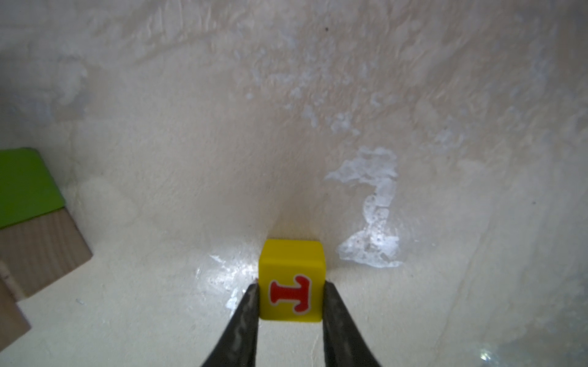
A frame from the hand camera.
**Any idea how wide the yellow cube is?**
Approx. 0.03 meters.

